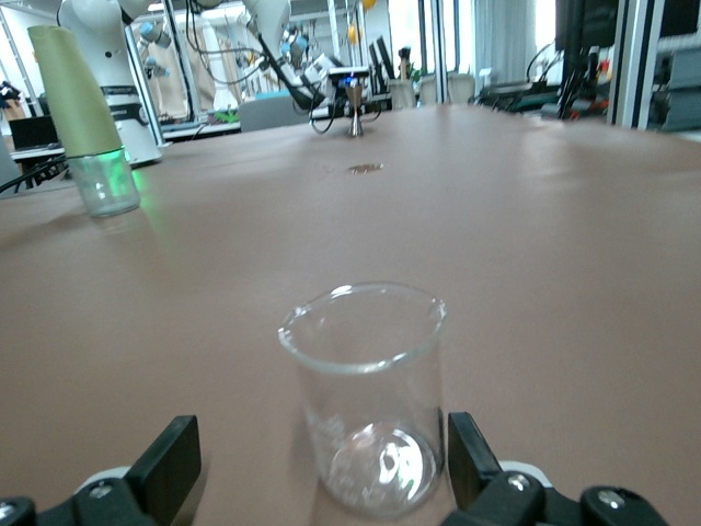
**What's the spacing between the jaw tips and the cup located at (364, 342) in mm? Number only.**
49

